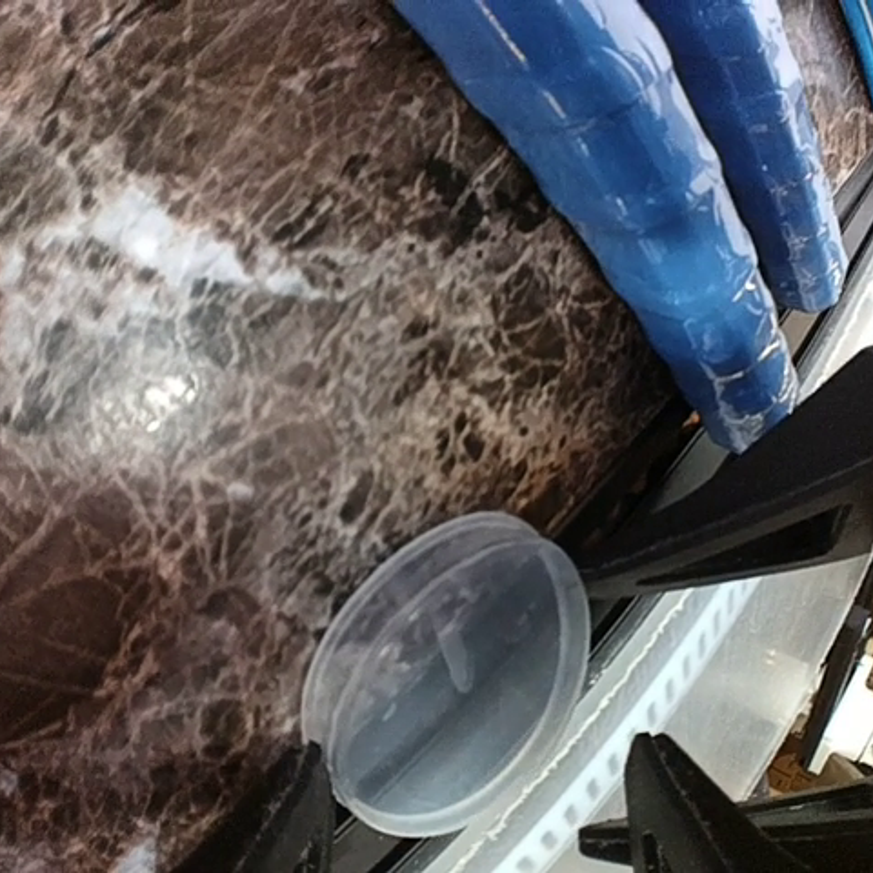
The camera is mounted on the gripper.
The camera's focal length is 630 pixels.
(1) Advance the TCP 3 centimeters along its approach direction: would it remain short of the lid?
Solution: No
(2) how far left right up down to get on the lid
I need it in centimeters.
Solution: 0.7 centimeters left / 0.5 centimeters up
